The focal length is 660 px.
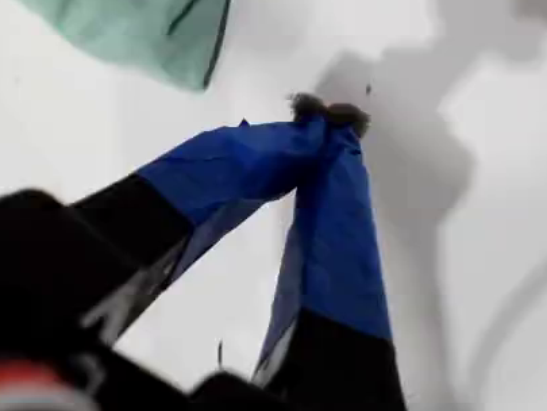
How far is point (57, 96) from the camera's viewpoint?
34.5cm

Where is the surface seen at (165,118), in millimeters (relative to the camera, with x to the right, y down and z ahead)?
(-52, -42, 321)

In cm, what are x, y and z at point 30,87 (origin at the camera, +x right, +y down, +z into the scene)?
(-12.6, -6.2, 35.1)

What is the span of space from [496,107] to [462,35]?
30 mm

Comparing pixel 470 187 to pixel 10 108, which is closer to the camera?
pixel 470 187

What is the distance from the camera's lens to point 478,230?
246 millimetres

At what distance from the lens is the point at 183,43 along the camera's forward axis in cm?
29.3

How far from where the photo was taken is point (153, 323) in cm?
34.1

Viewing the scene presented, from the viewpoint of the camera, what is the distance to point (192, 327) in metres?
0.332

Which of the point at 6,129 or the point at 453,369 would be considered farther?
the point at 6,129

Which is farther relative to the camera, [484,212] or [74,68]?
[74,68]

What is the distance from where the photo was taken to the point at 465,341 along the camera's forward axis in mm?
253

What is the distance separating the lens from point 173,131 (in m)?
0.320

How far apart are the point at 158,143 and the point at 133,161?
0.059 ft

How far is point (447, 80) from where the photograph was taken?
0.243 metres

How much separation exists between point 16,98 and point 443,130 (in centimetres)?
22.8

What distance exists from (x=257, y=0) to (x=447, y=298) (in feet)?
0.478

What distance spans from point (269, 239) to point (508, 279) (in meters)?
0.109

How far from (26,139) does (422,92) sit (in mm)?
215

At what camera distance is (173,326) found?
1.103ft

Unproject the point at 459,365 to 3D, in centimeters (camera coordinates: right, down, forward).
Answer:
(7.1, 6.1, 25.5)
